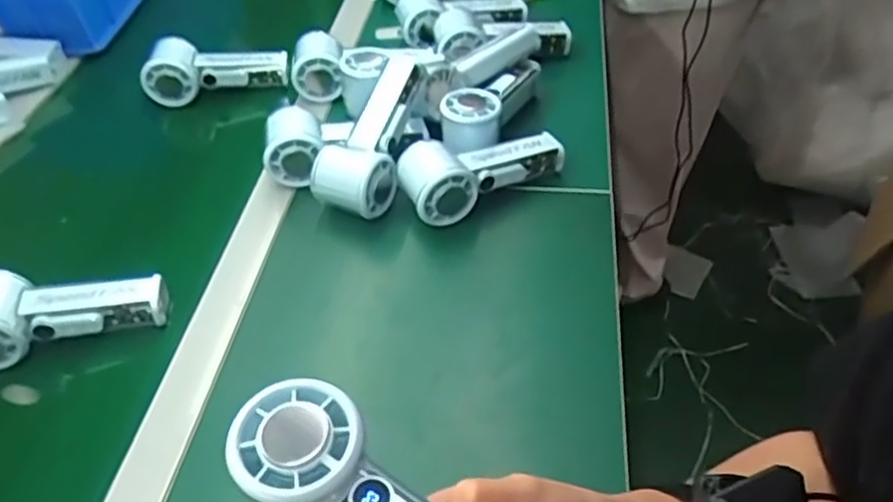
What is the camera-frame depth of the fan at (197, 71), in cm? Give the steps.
Edges: (140, 72), (287, 71)
Actual span across the line of sight ≈ 16.5 cm
Span in the image = √((287 - 140)² + (72 - 71)²) = 147 px
Focal length ≈ 700 px
Depth = focal length · actual span / span in the image = 700 · 16.5 / 147 = 78.6 cm
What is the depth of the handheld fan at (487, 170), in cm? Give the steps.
Edges: (396, 174), (564, 163)
Actual span across the line of sight ≈ 15.2 cm
Span in the image = √((564 - 396)² + (174 - 163)²) = 168 px
Depth = focal length · actual span / span in the image = 700 · 15.2 / 168 = 63.3 cm
